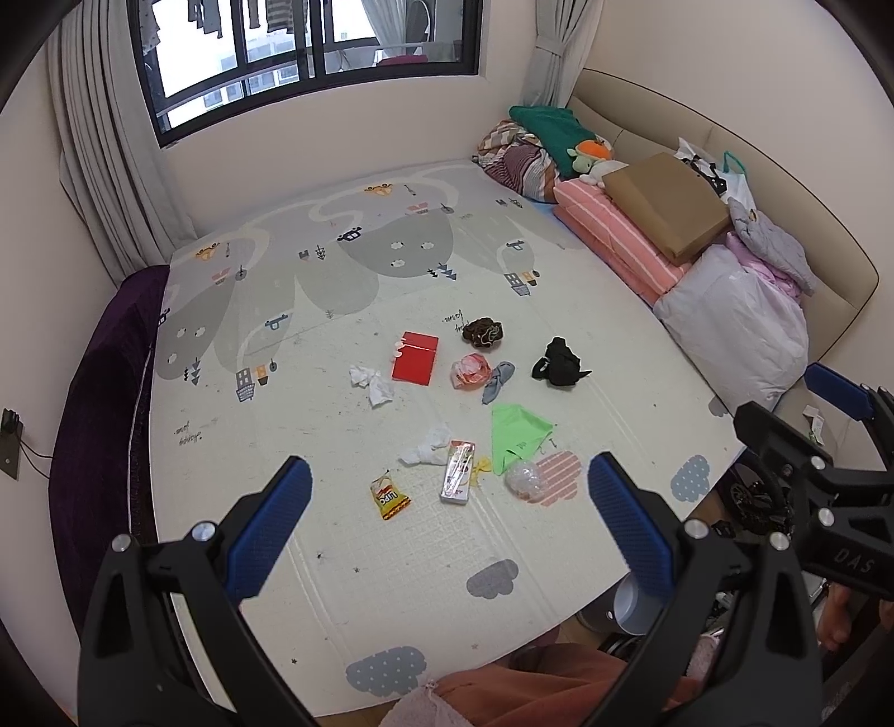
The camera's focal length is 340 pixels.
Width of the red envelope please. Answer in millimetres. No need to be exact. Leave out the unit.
80
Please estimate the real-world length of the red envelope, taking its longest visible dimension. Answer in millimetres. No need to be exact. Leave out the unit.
124
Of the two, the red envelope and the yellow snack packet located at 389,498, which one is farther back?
red envelope
